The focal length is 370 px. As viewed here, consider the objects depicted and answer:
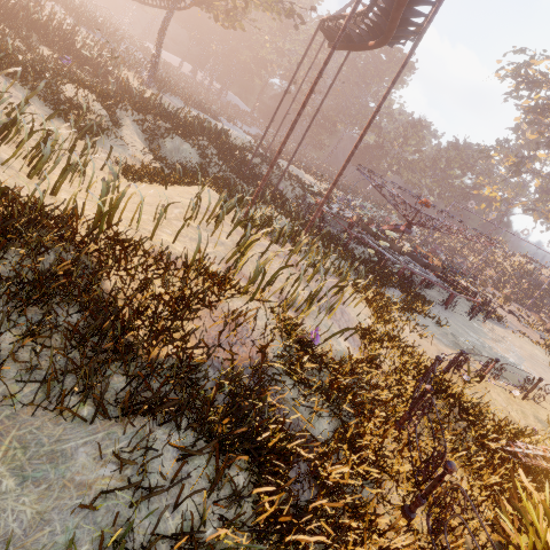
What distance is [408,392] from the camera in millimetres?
9341

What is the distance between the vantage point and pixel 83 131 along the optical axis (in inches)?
441

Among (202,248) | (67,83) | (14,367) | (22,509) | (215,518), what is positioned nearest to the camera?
(22,509)

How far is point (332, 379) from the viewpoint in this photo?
729 centimetres

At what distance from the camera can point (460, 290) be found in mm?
23850

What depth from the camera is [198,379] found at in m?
4.55

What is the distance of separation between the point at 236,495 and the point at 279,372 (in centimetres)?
256

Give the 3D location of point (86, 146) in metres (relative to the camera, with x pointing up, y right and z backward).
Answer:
(4.00, -5.80, -11.01)

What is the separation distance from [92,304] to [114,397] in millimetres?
1302

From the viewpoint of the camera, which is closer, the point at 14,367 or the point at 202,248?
the point at 14,367

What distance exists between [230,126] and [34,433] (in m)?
45.6

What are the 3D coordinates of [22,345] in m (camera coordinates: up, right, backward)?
(-0.72, -2.65, -3.93)

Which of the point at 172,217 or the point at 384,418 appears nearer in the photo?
the point at 384,418

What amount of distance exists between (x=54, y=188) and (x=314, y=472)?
6.97 m

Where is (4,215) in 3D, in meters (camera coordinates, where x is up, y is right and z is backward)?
(0.85, -3.83, -5.14)

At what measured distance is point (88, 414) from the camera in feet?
12.4

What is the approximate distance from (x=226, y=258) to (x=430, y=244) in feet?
143

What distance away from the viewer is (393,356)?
1027cm

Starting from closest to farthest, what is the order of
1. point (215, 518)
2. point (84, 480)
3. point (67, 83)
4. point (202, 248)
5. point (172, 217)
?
1. point (84, 480)
2. point (215, 518)
3. point (202, 248)
4. point (172, 217)
5. point (67, 83)

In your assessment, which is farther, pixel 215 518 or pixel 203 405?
pixel 203 405

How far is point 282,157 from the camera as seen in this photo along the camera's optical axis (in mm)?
38828

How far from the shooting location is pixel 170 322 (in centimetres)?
550

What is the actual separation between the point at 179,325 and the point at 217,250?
3934 mm
